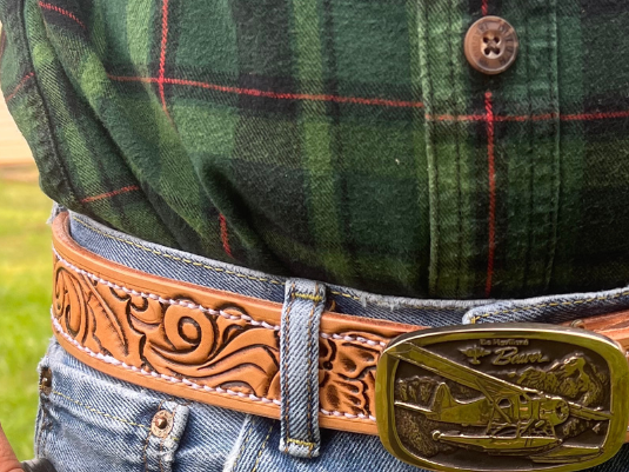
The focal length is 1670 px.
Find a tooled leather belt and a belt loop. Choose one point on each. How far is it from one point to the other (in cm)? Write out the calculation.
Tooled leather belt: pixel (497, 365), depth: about 61.3 cm
Belt loop: pixel (300, 367), depth: about 62.0 cm
Gap across the image: about 7.3 cm
Depth gap = 62.0 - 61.3 = 0.7 cm
Distance = sqrt(gap across the image^2 + depth gap^2) = sqrt(7.3^2 + 0.7^2) = 7.3 cm
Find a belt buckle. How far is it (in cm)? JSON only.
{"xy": [502, 399], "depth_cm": 61.0}
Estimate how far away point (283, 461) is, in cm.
63.1
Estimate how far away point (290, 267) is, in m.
0.640
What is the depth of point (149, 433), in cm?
64.3
